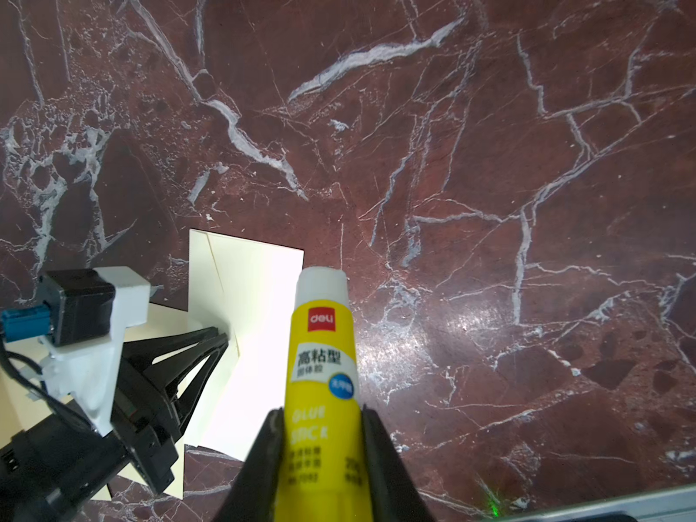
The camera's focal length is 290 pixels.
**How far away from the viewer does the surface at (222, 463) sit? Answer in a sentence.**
The estimated depth of the surface at (222, 463) from the camera is 311mm.

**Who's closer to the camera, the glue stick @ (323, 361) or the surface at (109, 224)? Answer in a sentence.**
Of the glue stick @ (323, 361) and the surface at (109, 224), the camera is closer to the glue stick @ (323, 361).

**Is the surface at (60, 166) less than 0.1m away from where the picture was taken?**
No

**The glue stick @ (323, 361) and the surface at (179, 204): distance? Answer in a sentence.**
A string stretched from the glue stick @ (323, 361) to the surface at (179, 204) would measure 236mm.

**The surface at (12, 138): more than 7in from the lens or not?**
Yes

